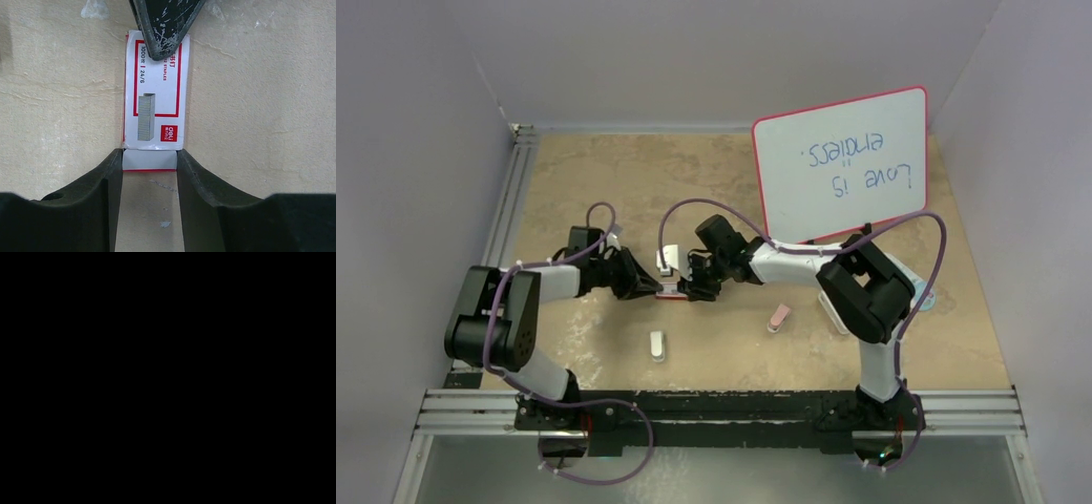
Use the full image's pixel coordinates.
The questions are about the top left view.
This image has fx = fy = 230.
20 centimetres — is the grey tray @ [149, 161] closer than that to the camera?
yes
How far away from the viewer does the surface at [190, 46] sit?
15.0 centimetres
How far from the camera would you say the worktop @ [267, 105] is?
16.1 centimetres
which is deeper the surface at [115, 200] or the surface at [227, 62]
the surface at [227, 62]
How far is the surface at [171, 150] from me, looking through this camera?
14.5 centimetres
